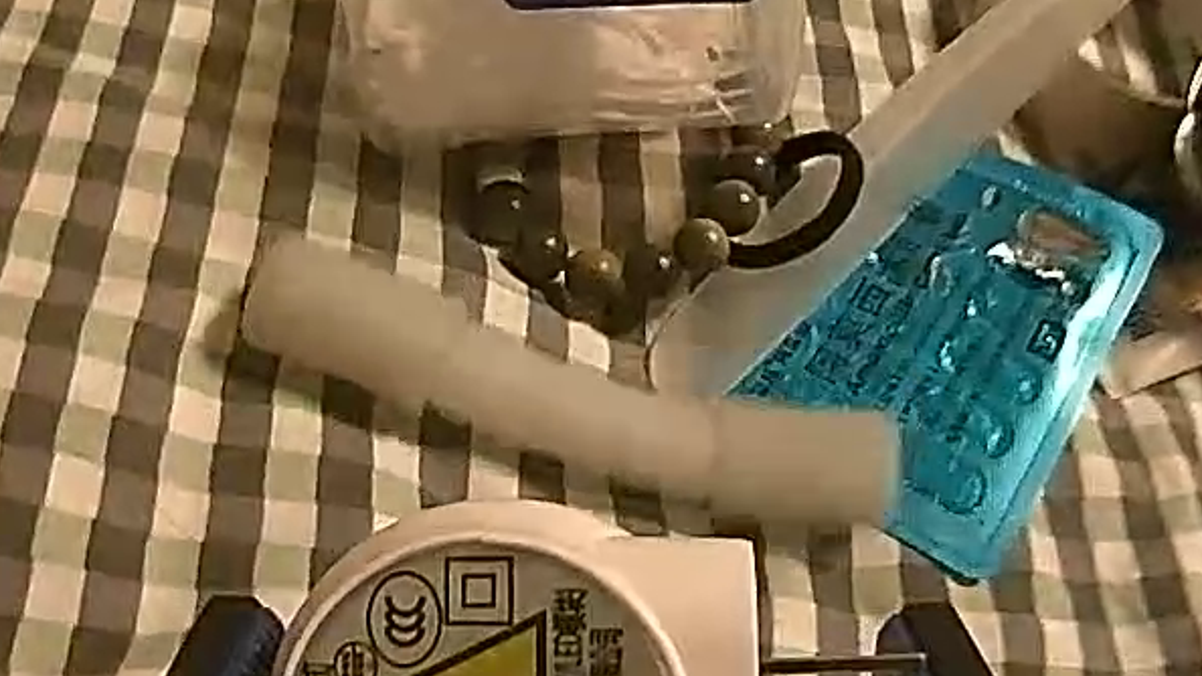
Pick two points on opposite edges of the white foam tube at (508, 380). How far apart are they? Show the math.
Actual size ≈ 12.0 cm
Edges: (246, 299), (887, 498)
Size in pixels = √((887 − 246)² + (498 − 299)²) = 671 px
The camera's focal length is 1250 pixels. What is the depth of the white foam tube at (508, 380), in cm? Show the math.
Depth = focal length × actual size / size in pixels = 1250 × 12.0 / 671 = 22.4 cm
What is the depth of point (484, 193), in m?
0.252
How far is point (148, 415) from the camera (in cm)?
20.2
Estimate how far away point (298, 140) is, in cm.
24.9
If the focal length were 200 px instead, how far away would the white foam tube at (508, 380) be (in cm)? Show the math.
Depth = focal length × actual size / size in pixels = 200 × 12.0 / 671 = 3.6 cm
